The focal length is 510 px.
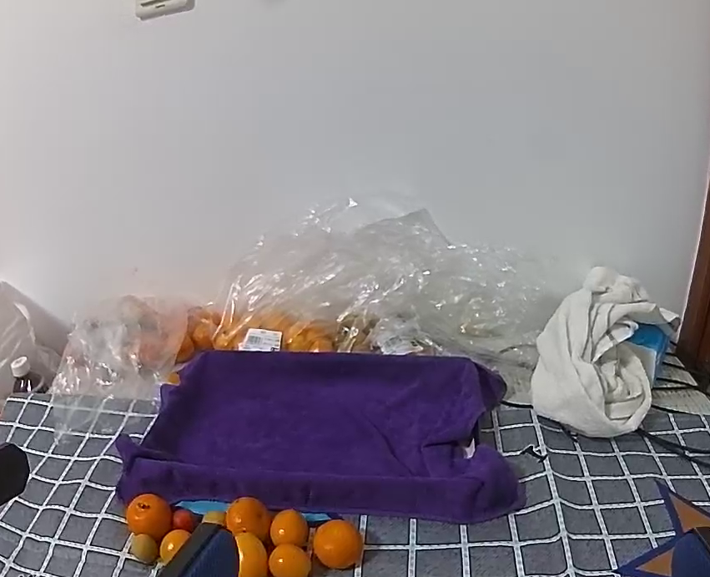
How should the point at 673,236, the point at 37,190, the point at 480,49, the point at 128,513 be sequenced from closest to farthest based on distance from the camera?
the point at 128,513, the point at 480,49, the point at 673,236, the point at 37,190

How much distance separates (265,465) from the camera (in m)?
0.47

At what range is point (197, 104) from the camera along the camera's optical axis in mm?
674

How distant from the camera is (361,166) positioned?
0.69m

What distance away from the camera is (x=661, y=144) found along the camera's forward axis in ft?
2.03

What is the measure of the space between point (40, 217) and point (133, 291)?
226 mm

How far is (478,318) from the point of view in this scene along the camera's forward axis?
65.8cm

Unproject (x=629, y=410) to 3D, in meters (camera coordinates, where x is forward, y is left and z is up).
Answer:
(0.468, -0.283, -0.121)

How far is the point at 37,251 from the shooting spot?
2.550 feet

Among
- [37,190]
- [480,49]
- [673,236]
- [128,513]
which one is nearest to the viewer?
[128,513]

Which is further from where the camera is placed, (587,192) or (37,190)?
(37,190)

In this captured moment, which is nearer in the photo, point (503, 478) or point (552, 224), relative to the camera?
point (503, 478)

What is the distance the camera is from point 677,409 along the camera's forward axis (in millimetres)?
517

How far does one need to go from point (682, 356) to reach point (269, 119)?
26.89 inches

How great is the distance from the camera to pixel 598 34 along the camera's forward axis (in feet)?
1.90

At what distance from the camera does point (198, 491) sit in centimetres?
43.1

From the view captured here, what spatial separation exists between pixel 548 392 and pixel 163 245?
0.58 metres

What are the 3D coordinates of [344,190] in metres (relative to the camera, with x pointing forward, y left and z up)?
(0.698, 0.017, 0.134)

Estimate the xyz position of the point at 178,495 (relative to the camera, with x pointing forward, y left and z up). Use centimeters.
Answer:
(43.2, 17.2, -18.2)

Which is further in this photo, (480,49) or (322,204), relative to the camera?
(322,204)

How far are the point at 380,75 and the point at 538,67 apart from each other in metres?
0.20

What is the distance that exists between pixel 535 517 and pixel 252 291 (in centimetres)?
47.1

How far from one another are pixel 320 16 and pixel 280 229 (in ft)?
0.97
